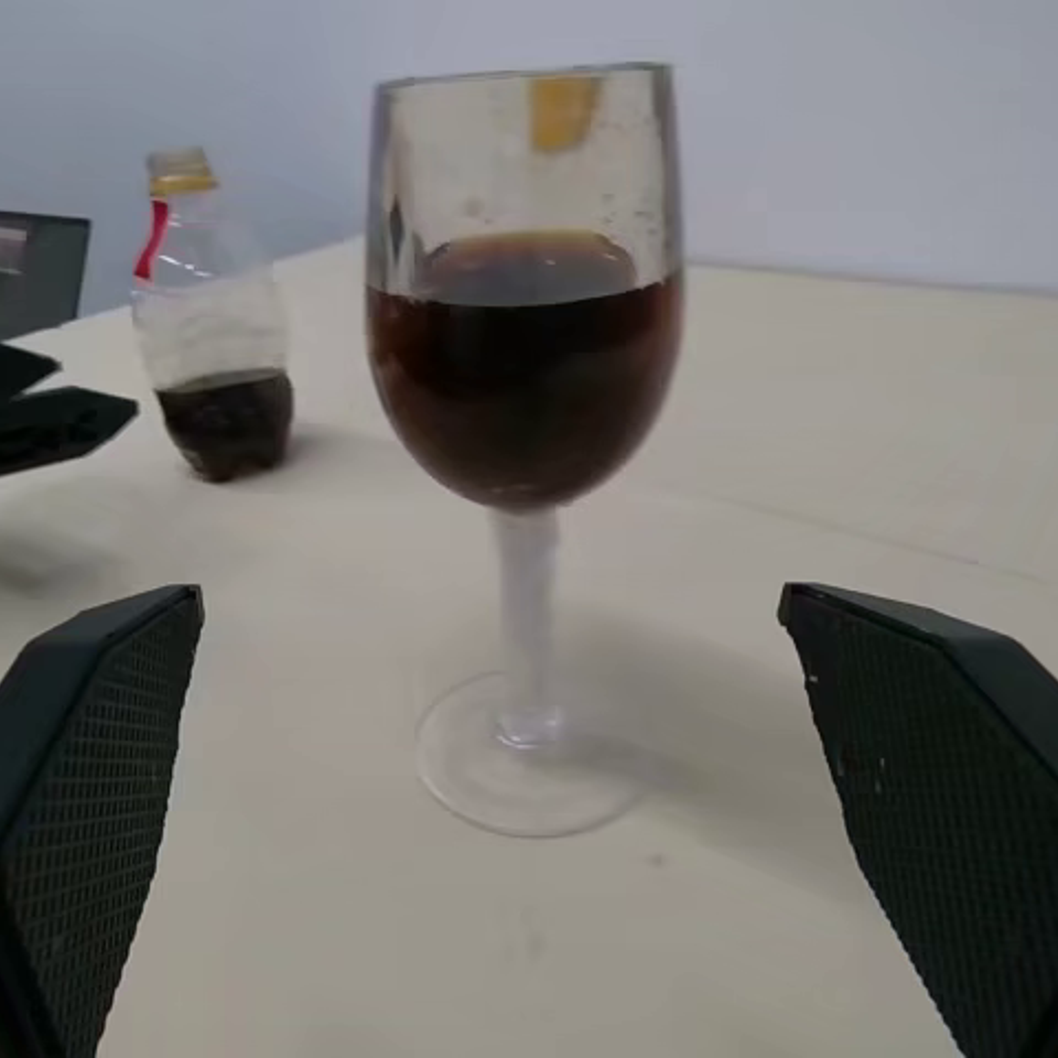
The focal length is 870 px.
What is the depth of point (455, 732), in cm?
26.9
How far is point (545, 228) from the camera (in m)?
0.17
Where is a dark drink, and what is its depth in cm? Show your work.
Position in the image: (230, 419)
Edges: (174, 440), (291, 407)
Span in pixels = √((291 − 174)² + (440 − 407)²) = 122 px
True span ≈ 6.0 cm
Depth = focal length × true span / span in pixels = 870 × 6.0 / 122 = 42.8 cm
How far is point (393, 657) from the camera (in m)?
0.30
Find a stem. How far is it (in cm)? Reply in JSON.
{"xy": [530, 721], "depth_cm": 25.9}
